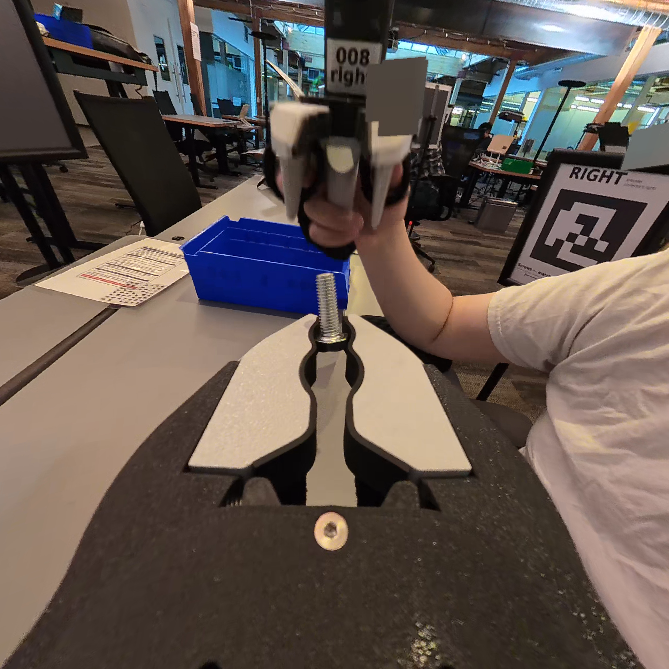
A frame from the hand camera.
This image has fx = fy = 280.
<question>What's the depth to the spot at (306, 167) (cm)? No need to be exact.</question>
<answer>Approximately 18cm.</answer>
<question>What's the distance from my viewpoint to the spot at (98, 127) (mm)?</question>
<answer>It's 864mm away.</answer>
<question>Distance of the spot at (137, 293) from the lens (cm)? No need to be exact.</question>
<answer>52cm or so.</answer>
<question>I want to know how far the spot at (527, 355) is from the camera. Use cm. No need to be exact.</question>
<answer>Roughly 35cm from the viewpoint.</answer>
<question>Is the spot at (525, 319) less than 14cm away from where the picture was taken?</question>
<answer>No.</answer>
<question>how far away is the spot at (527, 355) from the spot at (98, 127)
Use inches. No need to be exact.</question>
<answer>It comes to 50in.</answer>
